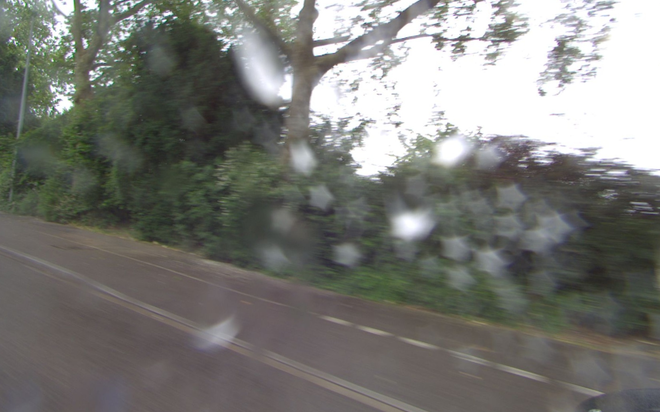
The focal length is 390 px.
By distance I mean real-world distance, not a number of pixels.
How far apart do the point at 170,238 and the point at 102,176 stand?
6917mm

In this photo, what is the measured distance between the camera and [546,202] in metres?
8.03

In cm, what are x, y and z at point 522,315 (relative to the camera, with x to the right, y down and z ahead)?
(367, 202, 745)

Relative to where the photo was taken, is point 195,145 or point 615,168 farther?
point 195,145

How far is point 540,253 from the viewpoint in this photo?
8576mm

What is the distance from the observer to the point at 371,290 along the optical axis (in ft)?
28.5

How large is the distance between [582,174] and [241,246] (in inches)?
318

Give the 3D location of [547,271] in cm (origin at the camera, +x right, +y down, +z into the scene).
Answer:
(440, 128, 795)

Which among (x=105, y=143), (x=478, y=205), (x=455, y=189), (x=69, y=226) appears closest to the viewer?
(x=455, y=189)

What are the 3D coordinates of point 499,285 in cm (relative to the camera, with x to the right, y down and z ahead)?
(330, 150, 763)

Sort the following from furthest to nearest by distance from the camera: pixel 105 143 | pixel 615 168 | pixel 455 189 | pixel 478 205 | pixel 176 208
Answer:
pixel 105 143 > pixel 176 208 > pixel 478 205 > pixel 455 189 > pixel 615 168

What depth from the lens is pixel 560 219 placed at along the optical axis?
8.37 m

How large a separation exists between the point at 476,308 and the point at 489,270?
1.69 metres

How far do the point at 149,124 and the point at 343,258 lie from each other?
25.4ft

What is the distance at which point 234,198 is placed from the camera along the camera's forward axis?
10.3m

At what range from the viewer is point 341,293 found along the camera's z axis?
8.86 meters

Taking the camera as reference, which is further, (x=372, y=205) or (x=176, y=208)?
(x=176, y=208)

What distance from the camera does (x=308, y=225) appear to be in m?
9.55

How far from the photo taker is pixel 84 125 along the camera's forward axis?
1701cm

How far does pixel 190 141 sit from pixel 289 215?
5.11m

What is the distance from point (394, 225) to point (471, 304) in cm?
248

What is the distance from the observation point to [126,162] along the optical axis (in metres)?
15.2

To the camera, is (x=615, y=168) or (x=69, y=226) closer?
(x=615, y=168)
